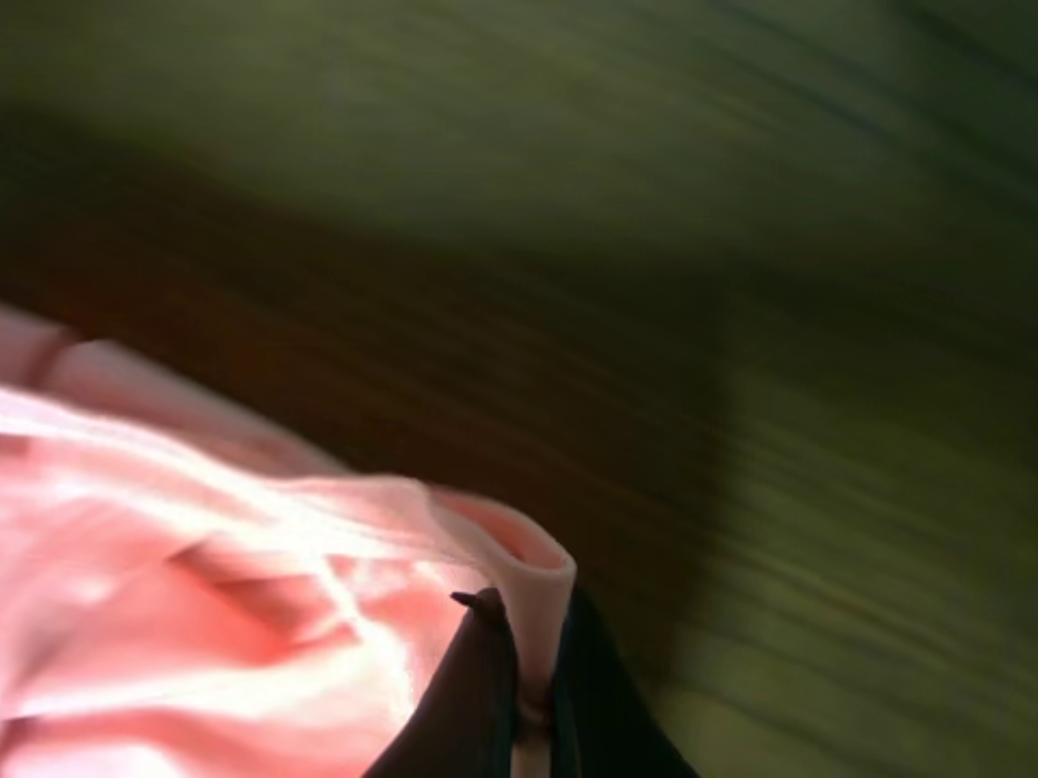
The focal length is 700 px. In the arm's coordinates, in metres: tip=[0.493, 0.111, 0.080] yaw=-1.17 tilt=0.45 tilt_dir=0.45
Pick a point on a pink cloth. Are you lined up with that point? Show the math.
Pink cloth: at (150, 606)
Spot straight below the gripper: (544, 526)
Offset right in the image ≈ -0.087 m
Offset up in the image ≈ -0.014 m
Image right, in the arm's axes = (cos(yaw), sin(yaw)) = (cos(-1.17), sin(-1.17)) = (0.390, -0.921)
Image up, in the arm's axes = (-sin(yaw), cos(yaw)) = (0.921, 0.390)
Move = offset right × image right + offset up × image up = -0.087 × (0.390, -0.921) + (-0.014) × (0.921, 0.390) = (-0.047, 0.075) m
Goal = tip + move = (0.493, 0.111) + (-0.047, 0.075) = (0.446, 0.186) m
Distance to move = √((-0.047)² + 0.075²) = 0.089 m
Lined up (within 0.02 m)? 0.089 ≥ 0.02, so no
